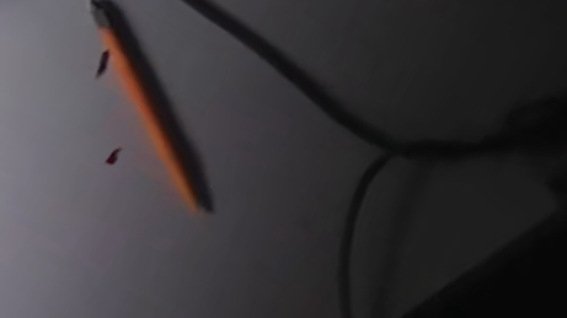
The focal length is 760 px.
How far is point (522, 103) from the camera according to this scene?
1.278 ft

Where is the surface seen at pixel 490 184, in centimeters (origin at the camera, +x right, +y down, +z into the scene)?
(10.3, 1.3, 38.0)

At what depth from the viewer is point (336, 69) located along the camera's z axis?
409mm

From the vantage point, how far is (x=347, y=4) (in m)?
0.424

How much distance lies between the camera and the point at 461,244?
14.61 inches

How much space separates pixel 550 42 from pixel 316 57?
0.127 m

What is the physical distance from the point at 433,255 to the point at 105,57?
199 mm

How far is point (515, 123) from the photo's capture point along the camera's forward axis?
15.24 inches

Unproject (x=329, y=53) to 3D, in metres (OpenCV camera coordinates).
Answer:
(0.025, -0.057, 0.413)

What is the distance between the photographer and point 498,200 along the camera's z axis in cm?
37.8

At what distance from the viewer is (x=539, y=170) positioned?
382mm

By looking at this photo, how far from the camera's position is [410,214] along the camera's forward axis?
1.238 feet

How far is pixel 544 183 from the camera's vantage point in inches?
14.99

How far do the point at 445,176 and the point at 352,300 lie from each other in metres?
0.080

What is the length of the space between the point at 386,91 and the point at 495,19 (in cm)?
7.8

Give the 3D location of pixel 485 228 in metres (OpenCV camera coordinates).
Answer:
(0.098, 0.034, 0.374)

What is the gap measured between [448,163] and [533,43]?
8.8cm
